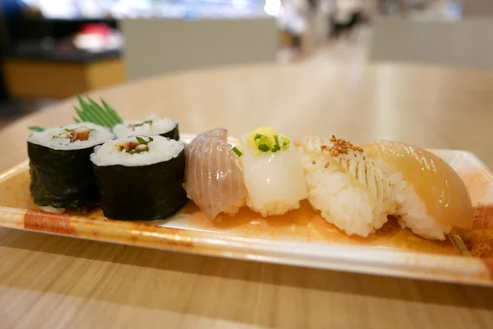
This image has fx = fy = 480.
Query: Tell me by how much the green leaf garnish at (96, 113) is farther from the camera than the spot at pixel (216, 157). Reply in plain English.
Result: It's 64 millimetres deeper.
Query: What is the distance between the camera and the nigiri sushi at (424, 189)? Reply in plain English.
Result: The camera is 202 millimetres from the nigiri sushi at (424, 189).
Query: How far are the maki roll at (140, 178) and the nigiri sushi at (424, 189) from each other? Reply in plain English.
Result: Just about 119 millimetres.
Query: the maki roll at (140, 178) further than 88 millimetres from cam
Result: yes
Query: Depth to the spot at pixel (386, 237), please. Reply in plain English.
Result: 203 millimetres or so.
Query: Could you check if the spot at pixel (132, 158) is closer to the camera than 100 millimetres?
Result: no
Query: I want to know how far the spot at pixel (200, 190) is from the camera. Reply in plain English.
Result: It's roughly 214 millimetres from the lens.
